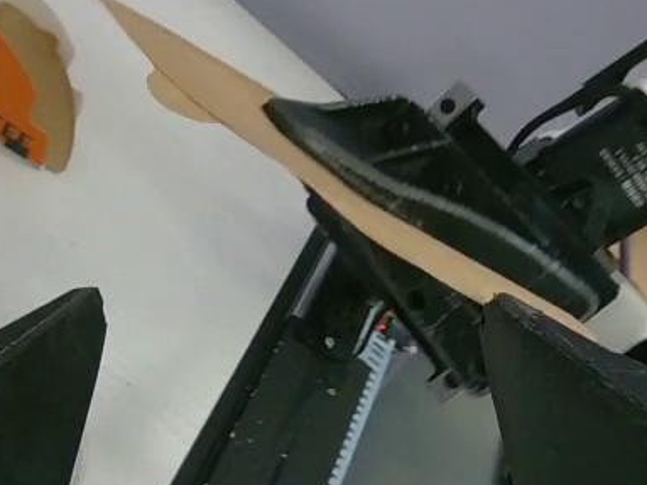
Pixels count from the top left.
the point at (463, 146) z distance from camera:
0.259m
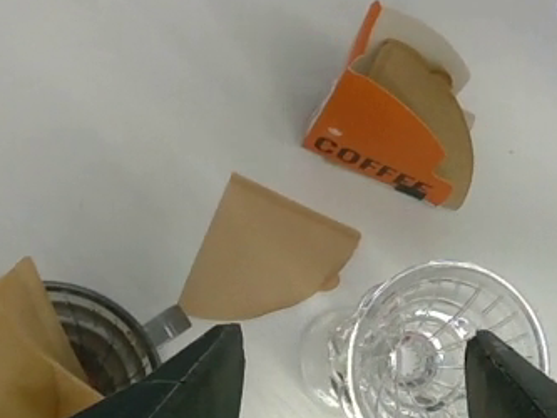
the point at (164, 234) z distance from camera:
0.516m
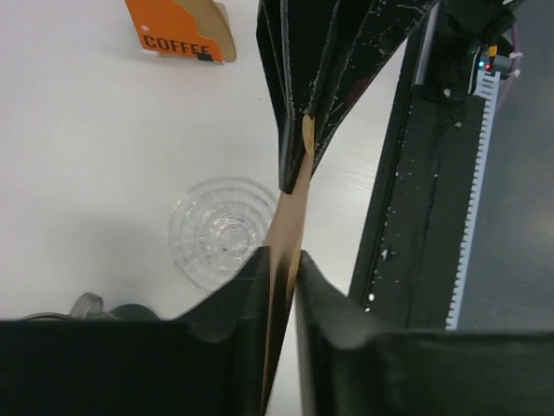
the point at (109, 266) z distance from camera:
0.511m
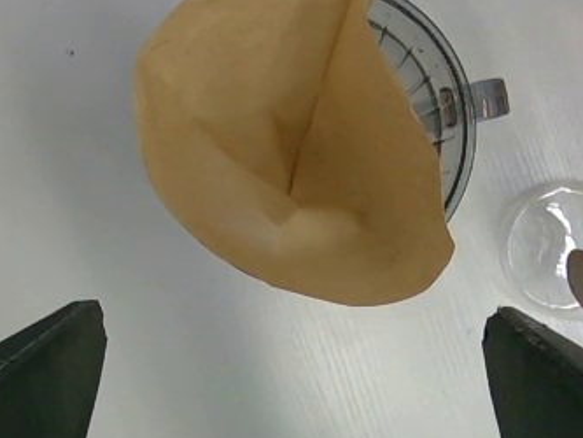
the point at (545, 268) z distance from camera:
0.448m
